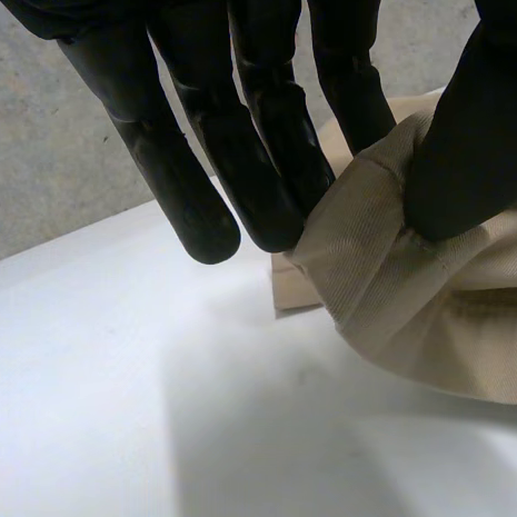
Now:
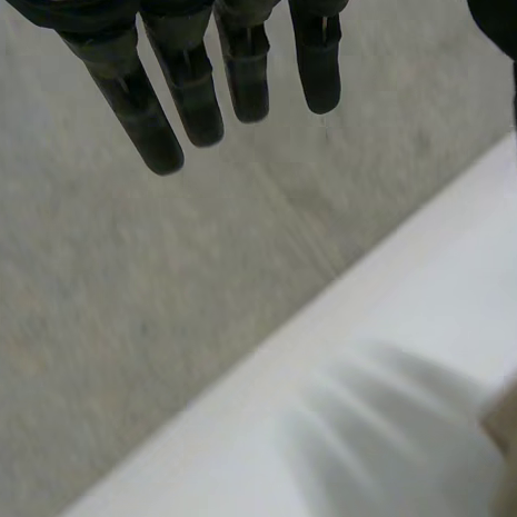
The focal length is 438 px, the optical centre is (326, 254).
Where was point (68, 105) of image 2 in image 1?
out of view
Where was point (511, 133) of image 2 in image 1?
[444, 87]
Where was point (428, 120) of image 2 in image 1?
[382, 51]
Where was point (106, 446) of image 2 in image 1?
[55, 218]
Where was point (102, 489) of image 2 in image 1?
[48, 246]
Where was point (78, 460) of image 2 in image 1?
[31, 221]
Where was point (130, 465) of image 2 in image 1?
[73, 235]
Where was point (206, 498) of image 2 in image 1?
[135, 248]
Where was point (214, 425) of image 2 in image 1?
[147, 219]
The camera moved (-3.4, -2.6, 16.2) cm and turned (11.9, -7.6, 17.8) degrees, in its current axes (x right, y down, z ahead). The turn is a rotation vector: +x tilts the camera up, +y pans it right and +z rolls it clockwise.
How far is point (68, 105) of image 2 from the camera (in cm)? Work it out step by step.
Same point in image 1: out of view, so can't triangulate
Depth ≈ 45.5 cm
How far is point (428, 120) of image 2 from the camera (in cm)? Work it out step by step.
Same point in image 1: (382, 51)
Lens distortion: small
With the camera's turn undone = (382, 51) rotated by (-11.9, 7.6, -17.8) degrees = (387, 134)
Shift in x = 387 - 428 = -41 px
Pixels from centre = 387 - 326 = 61 px
Depth = (focal length × move right - pixels from centre × move ahead) / shift = (438 × (-3.4) - 61 × 16.2) / (-41) = (-1489.2 - 988.2) / (-41) = -2477.4 / (-41) = 60.4 cm
